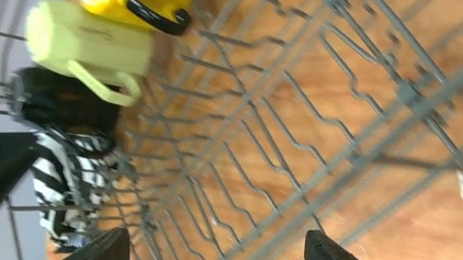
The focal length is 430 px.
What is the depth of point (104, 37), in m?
0.443
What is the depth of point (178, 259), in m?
0.476
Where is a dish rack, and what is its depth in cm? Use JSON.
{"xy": [314, 102], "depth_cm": 36.3}
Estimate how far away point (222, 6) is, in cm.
42.9
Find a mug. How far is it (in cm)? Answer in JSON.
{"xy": [81, 45], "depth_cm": 43.2}
